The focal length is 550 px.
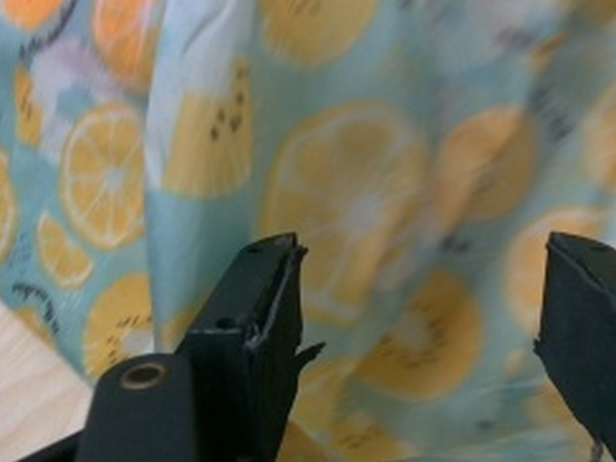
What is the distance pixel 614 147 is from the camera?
15.6 cm

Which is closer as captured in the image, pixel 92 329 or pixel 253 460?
pixel 253 460

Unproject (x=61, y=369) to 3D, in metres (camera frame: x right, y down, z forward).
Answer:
(-0.095, 0.055, 0.229)

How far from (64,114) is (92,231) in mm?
42

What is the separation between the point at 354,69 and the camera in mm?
133

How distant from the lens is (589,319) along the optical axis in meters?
0.081

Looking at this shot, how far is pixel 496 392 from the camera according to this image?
0.164 metres

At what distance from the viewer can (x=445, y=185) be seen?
164mm

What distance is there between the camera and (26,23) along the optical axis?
0.209 metres

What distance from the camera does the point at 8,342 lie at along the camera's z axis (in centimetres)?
24.1

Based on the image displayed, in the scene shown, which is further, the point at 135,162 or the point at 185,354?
the point at 135,162

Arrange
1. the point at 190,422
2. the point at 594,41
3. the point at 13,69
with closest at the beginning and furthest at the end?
the point at 190,422 → the point at 594,41 → the point at 13,69

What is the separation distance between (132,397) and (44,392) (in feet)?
0.617

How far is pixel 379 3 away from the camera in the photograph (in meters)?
0.130

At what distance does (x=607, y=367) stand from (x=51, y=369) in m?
0.214

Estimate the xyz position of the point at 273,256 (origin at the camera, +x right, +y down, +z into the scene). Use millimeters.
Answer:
(-5, 4, 94)

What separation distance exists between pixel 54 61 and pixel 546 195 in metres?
0.173

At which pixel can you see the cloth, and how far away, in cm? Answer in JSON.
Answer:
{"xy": [453, 122], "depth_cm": 15.8}
